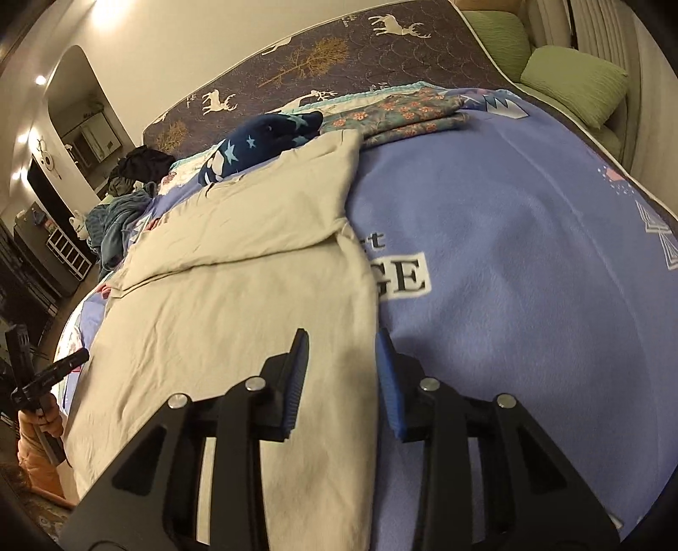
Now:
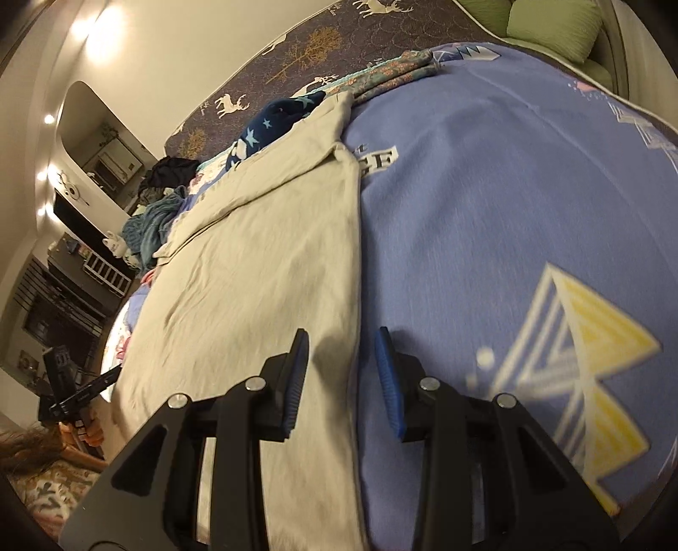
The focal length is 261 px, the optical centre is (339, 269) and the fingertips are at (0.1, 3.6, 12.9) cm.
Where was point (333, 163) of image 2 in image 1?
[334, 252]
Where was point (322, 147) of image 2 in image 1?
[320, 218]
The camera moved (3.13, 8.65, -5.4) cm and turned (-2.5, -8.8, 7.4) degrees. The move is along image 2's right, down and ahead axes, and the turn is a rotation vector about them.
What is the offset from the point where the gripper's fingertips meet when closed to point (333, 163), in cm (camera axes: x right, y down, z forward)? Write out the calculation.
In image 1: (334, 252)
Lens distortion: too large to triangulate
Depth by eye: about 25.5 cm
Right of the camera: about -0.6 cm
Down from the camera: about -10.9 cm
Offset = (right, down, depth) - fingertips = (-0.6, -10.9, 25.5) - (0.1, 3.6, 12.9) = (-0.7, -14.5, 12.6) cm
If I closed now, would that point be between the fingertips? no
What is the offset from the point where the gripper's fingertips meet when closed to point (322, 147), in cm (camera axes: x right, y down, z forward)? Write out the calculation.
In image 1: (320, 218)
Lens distortion: too large to triangulate
Depth by eye: about 28.1 cm
Right of the camera: about -2.0 cm
Down from the camera: about -14.2 cm
Offset = (right, down, depth) - fingertips = (-2.0, -14.2, 28.1) - (0.1, 3.6, 12.9) = (-2.1, -17.8, 15.2) cm
If I closed now, would that point be between the fingertips? no
